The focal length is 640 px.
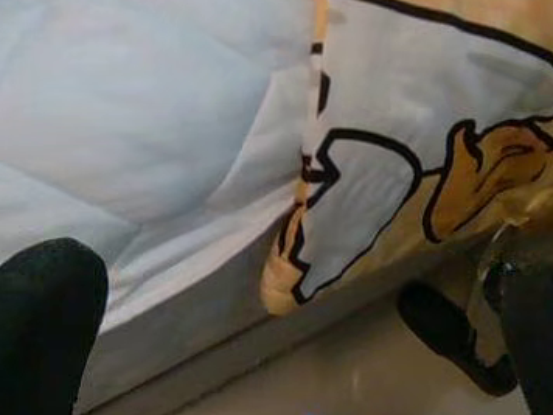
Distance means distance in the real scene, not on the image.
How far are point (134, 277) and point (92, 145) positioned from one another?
74mm

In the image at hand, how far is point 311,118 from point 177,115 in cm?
6.8

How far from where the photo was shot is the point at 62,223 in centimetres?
29.6

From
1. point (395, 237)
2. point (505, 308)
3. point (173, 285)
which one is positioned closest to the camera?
point (505, 308)

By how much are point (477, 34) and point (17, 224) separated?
25.0 centimetres

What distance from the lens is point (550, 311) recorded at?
8.8 cm

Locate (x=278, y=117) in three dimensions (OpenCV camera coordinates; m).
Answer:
(0.001, -0.046, 0.325)

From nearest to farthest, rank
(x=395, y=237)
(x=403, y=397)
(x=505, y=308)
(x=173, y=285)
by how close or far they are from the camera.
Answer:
1. (x=505, y=308)
2. (x=173, y=285)
3. (x=395, y=237)
4. (x=403, y=397)

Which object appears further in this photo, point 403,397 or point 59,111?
point 403,397

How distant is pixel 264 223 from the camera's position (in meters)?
0.345

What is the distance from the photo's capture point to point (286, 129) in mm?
327

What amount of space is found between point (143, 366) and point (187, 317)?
0.084 m

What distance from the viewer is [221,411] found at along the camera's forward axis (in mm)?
762

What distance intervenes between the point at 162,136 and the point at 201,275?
0.082 metres

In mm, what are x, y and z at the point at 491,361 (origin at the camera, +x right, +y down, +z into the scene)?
(259, 186, 772)

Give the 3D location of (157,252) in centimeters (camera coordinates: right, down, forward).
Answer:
(-6.3, 2.3, 32.9)

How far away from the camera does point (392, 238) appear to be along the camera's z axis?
41.8 cm

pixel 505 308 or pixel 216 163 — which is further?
pixel 216 163

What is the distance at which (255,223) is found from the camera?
1.130 feet

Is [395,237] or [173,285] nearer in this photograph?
[173,285]

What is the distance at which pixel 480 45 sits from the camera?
0.339 m

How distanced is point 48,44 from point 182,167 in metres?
0.087

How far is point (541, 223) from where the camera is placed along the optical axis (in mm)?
524
